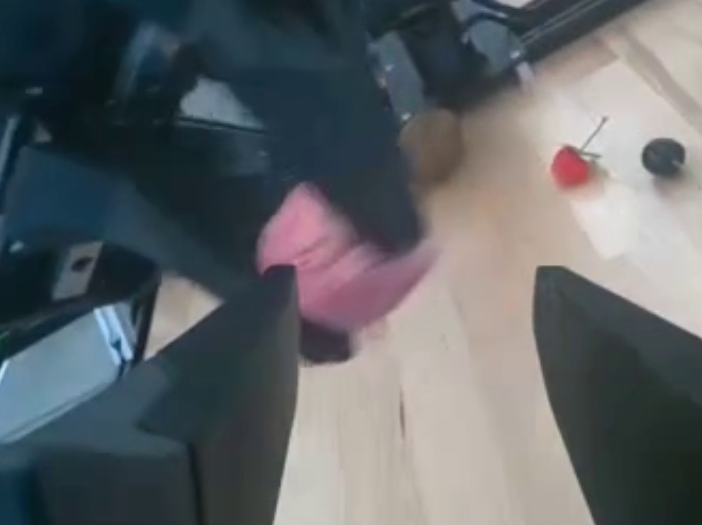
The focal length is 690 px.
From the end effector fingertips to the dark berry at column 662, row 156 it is 35 cm.
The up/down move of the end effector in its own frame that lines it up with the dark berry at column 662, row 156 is 7 cm down.
